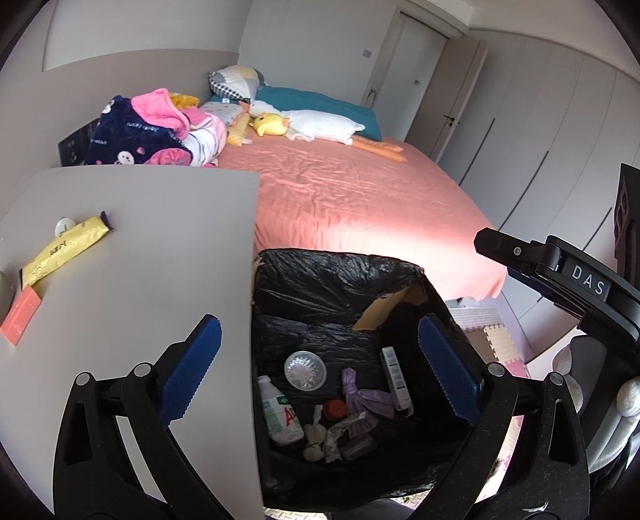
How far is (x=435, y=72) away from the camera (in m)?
2.301

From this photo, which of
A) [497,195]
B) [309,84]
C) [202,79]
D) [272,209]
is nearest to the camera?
[272,209]

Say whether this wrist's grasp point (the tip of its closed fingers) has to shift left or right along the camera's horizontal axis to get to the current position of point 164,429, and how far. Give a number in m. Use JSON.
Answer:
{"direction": "left", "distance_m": 0.040}

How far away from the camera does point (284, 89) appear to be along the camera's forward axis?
163.6 centimetres

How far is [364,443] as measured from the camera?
35.2cm

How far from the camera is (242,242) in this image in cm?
26.3

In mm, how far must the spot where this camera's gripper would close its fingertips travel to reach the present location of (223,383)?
97

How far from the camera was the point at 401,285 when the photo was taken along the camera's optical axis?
47.1 cm

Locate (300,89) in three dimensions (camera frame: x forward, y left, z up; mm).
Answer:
(2364, 243, 1901)

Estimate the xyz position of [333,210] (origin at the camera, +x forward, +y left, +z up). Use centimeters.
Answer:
(91.0, -4.5, 16.5)

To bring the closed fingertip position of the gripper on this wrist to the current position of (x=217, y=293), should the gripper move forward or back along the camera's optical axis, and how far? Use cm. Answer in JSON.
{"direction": "forward", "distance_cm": 7.8}

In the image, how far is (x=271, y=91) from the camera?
1.552 m

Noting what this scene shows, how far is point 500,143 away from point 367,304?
231.6cm

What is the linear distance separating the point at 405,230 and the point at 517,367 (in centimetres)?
137.3

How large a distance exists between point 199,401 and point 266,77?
296.1cm

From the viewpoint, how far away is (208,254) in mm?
237

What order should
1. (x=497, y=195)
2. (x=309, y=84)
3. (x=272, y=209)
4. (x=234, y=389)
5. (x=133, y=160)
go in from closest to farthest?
(x=234, y=389)
(x=133, y=160)
(x=272, y=209)
(x=497, y=195)
(x=309, y=84)

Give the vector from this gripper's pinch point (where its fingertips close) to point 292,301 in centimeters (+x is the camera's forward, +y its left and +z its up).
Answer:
(32.7, 5.5, -5.4)

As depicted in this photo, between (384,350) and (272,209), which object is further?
(272,209)

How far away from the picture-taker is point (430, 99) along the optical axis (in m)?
2.475

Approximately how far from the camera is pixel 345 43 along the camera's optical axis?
2.012m

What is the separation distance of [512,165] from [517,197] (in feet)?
1.036

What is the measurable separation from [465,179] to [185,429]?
279.8 cm

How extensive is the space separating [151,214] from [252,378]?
227mm

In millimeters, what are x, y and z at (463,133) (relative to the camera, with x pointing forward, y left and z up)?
(2155, -1575, 1347)

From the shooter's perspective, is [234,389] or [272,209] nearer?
[234,389]

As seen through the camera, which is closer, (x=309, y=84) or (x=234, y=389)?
(x=234, y=389)
